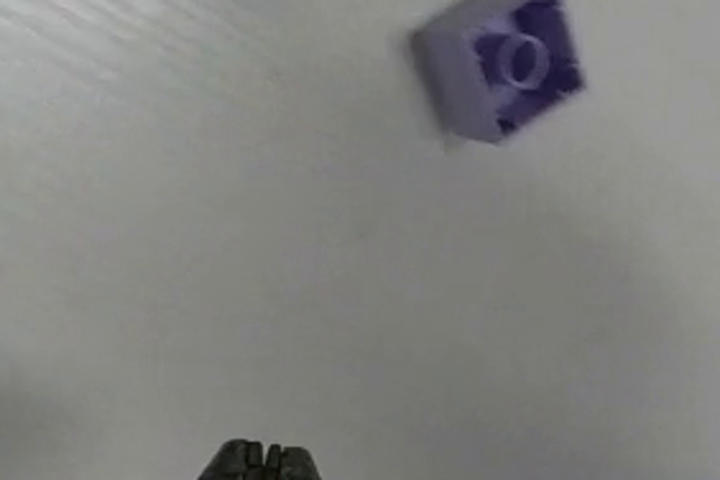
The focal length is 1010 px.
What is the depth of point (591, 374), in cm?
33.1
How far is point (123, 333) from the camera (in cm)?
25.3
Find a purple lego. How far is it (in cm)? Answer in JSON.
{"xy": [494, 57], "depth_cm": 25.5}
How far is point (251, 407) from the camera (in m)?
0.276
